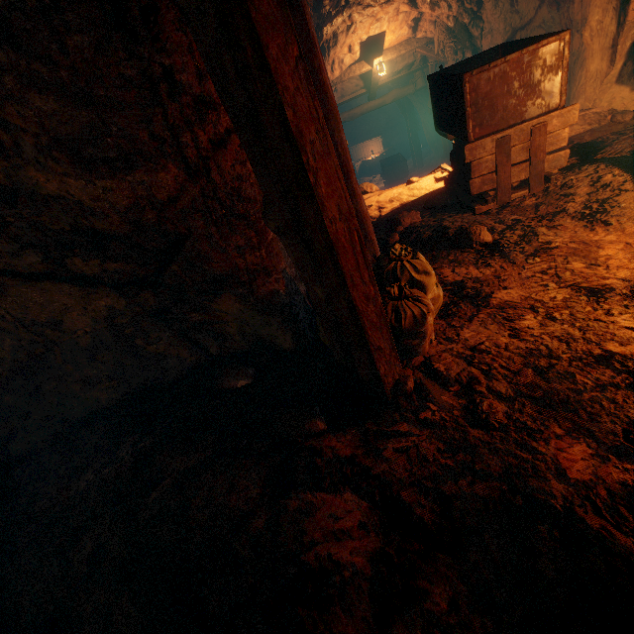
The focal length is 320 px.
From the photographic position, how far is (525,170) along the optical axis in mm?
3801

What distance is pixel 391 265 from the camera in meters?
2.57

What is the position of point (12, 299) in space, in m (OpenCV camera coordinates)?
(-2.70, -0.15, 2.81)

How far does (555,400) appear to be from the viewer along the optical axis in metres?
1.91

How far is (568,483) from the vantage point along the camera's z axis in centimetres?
155

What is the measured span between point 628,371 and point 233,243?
2746mm

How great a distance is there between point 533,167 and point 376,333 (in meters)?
3.36

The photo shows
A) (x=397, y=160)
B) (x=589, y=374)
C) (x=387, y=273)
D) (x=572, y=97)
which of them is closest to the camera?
(x=589, y=374)

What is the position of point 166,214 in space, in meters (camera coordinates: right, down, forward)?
(-1.07, -0.73, 2.25)

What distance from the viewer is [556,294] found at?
2.61 metres

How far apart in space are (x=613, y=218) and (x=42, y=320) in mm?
5483

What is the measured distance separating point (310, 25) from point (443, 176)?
3.40 metres

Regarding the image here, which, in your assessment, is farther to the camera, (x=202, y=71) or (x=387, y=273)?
(x=387, y=273)

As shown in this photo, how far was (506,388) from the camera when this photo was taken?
2.06 m

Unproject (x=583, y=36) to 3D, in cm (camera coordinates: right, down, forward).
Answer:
(394, -415, 468)

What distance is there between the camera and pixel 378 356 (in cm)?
207

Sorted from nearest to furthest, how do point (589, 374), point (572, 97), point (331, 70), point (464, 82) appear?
point (589, 374) < point (464, 82) < point (572, 97) < point (331, 70)

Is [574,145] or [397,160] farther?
[397,160]

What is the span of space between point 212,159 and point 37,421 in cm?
308

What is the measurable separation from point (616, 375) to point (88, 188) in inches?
136

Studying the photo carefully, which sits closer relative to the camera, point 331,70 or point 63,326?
point 63,326

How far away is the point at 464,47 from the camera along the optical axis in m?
9.19

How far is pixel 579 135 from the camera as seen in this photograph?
4.76m
